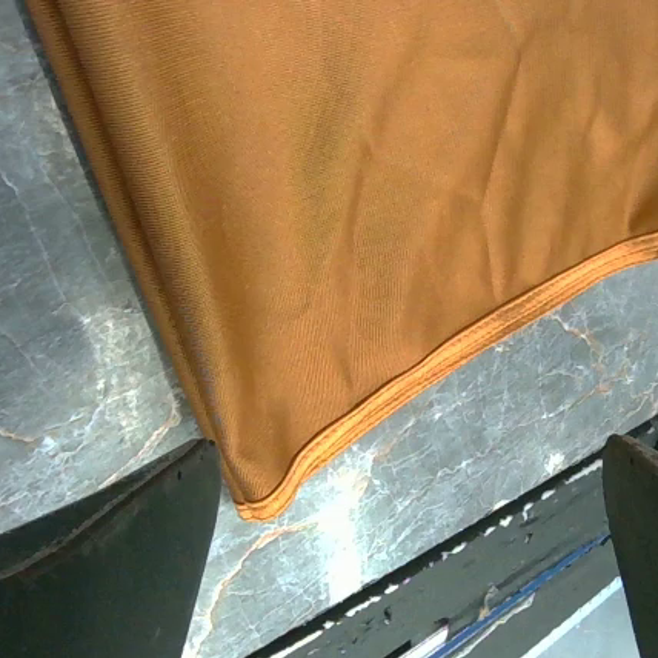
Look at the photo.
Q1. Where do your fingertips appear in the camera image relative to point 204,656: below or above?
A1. above

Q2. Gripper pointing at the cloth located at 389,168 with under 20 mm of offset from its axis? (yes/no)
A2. yes

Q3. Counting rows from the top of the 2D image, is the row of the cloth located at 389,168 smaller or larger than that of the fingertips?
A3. smaller

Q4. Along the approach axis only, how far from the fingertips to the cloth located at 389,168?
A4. 10.0 cm

